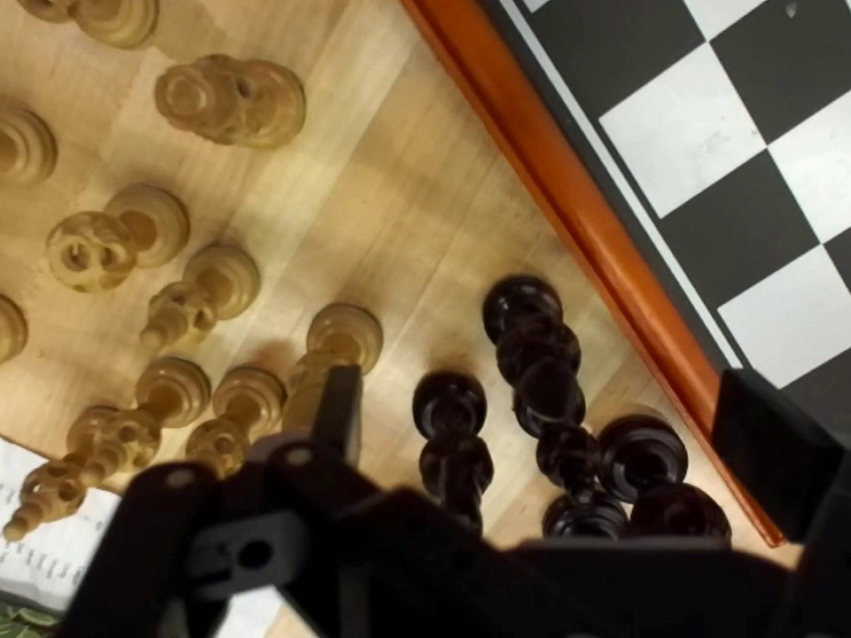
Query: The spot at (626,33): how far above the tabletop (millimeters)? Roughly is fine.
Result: Its height is 19 millimetres.
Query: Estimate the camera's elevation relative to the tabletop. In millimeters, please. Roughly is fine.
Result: The camera is at 243 millimetres.
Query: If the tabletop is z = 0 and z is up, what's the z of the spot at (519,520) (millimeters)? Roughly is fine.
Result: It's 0 millimetres up.
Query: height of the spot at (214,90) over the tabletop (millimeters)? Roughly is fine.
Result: It's 73 millimetres up.
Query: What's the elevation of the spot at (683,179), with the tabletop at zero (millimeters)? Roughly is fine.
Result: It's 19 millimetres up.
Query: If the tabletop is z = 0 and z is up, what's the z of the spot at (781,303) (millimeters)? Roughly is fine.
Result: Its height is 18 millimetres.
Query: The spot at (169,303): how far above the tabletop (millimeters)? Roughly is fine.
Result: It's 51 millimetres up.
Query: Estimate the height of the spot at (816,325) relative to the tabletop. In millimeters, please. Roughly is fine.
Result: Its height is 18 millimetres.
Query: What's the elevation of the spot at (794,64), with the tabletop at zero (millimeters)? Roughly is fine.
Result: Its height is 19 millimetres.
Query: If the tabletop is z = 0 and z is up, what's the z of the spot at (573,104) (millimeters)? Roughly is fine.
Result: Its height is 19 millimetres.
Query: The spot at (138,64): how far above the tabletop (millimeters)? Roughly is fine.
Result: It's 0 millimetres up.
